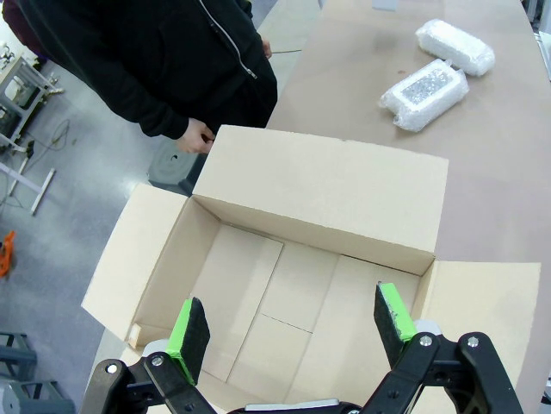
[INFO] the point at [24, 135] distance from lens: 3176 millimetres
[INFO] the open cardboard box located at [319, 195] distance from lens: 387 millimetres
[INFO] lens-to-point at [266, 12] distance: 2364 millimetres
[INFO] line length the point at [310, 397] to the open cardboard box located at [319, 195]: 283 millimetres
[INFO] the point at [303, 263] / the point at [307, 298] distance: 55 millimetres
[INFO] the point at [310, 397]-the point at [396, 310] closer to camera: the point at [396, 310]
